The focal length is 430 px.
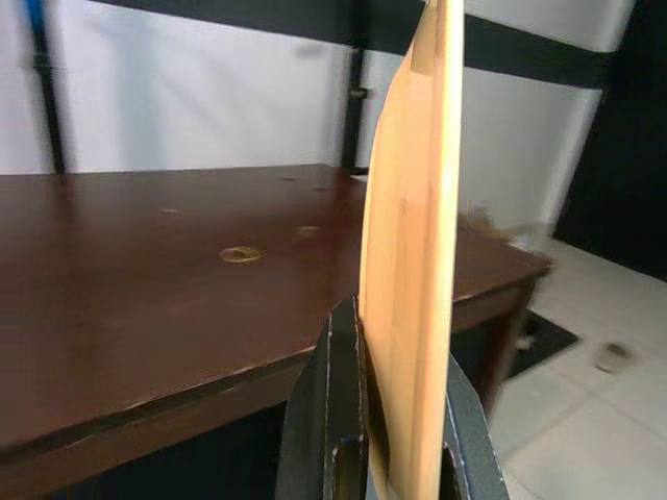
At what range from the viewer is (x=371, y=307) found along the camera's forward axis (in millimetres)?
90

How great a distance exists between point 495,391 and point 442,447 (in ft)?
2.22

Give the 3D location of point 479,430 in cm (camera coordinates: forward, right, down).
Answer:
(7.1, 2.4, 3.1)

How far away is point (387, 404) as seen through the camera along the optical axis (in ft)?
0.24

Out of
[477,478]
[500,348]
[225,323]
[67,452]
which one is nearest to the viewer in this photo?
[477,478]

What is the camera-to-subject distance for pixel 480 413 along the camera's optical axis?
0.244ft

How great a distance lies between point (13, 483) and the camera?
246 mm

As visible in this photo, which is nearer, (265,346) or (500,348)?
(265,346)

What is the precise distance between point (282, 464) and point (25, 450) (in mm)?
259

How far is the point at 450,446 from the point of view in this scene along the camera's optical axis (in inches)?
2.60

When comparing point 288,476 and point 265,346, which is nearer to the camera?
point 288,476

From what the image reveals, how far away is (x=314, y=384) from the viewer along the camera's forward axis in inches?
3.03

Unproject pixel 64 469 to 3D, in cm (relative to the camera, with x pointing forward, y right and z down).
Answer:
(26.1, -17.2, 14.0)

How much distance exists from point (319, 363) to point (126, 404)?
240 mm

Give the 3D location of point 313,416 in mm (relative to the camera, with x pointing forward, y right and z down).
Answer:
(71, -4, 29)

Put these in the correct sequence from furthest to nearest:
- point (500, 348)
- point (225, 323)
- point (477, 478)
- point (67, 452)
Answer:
point (500, 348) → point (225, 323) → point (67, 452) → point (477, 478)

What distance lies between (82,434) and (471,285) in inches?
15.66

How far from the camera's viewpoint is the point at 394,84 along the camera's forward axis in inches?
3.81

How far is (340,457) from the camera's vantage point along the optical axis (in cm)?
6.4

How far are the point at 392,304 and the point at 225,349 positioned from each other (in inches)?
11.23

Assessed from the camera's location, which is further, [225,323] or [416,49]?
[225,323]

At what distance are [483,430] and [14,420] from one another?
293 millimetres

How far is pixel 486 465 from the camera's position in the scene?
2.59 inches
